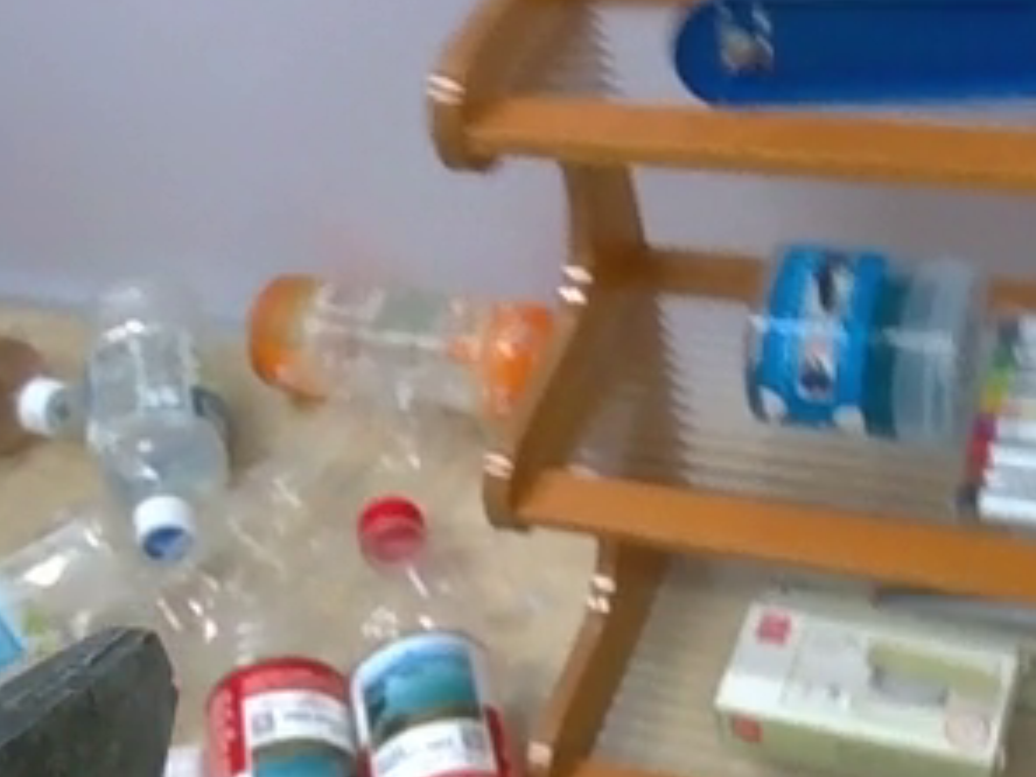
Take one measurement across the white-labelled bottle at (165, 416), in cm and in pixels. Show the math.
Real size ≈ 6.4 cm
Opposite edges: (90, 434), (216, 404)
Size in the image = √((216 − 90)² + (434 − 404)²) = 130 px
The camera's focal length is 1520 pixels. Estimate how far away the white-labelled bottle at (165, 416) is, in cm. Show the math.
Distance = focal length × real size ÷ size in the image = 1520 × 6.4 ÷ 130 = 74.8 cm
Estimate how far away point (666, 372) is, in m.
0.590
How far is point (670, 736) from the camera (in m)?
0.647
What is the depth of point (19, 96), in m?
0.829
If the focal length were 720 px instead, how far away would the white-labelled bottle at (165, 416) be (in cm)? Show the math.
Distance = focal length × real size ÷ size in the image = 720 × 6.4 ÷ 130 = 35.4 cm
